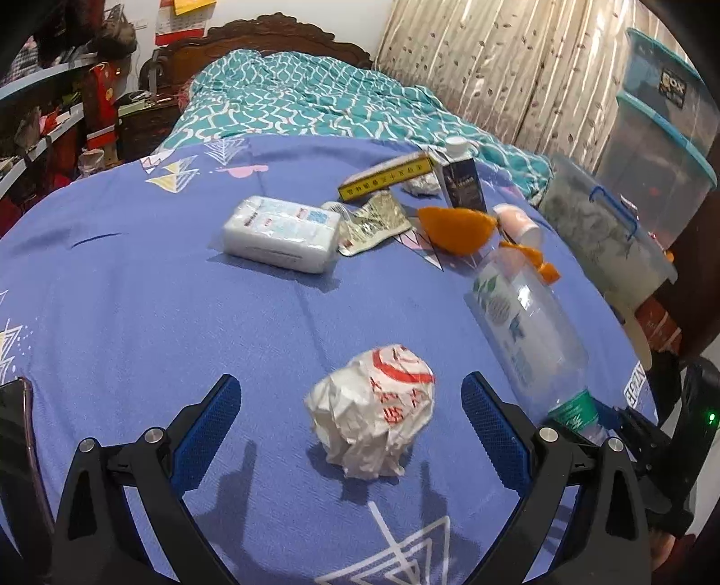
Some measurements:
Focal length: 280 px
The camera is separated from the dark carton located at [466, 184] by 31 cm.
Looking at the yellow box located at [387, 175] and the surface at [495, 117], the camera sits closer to the yellow box located at [387, 175].
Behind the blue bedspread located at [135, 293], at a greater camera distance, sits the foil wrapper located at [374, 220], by 13 cm.
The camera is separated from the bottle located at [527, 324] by 19 cm.
